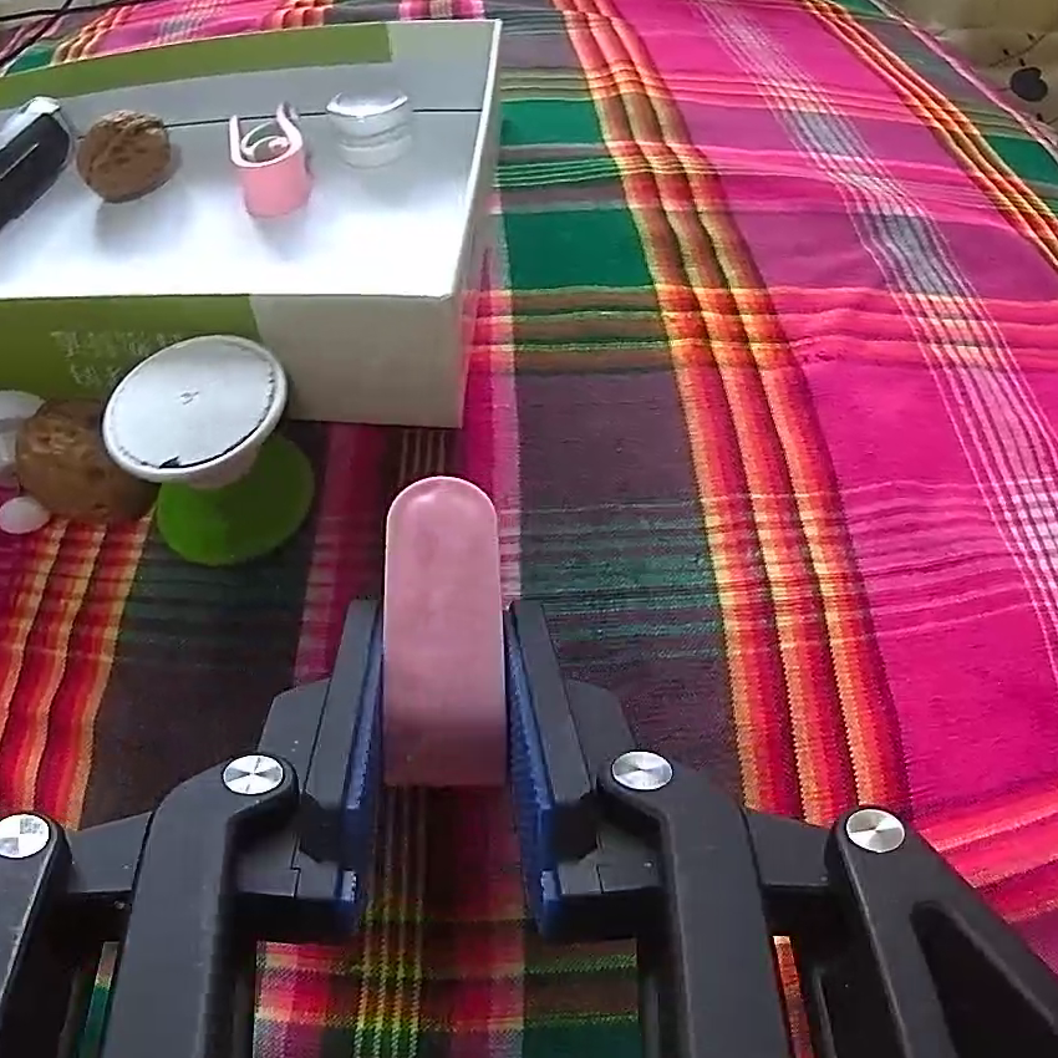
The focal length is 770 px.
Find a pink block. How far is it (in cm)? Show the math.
Pixel: (442, 609)
Edge pixels: (444, 477), (444, 787)
Apparent size = 787 - 477 = 310 px
True size ≈ 4.7 cm
Distance from the camera = focal length × true size / apparent size = 770 × 4.7 / 310 = 11.7 cm
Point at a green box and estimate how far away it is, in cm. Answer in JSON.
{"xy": [143, 347], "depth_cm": 15.0}
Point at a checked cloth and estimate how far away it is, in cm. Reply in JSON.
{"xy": [940, 472], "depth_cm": 14.2}
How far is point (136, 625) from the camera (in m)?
0.14
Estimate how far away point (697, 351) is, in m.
0.17
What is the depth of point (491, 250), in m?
0.20
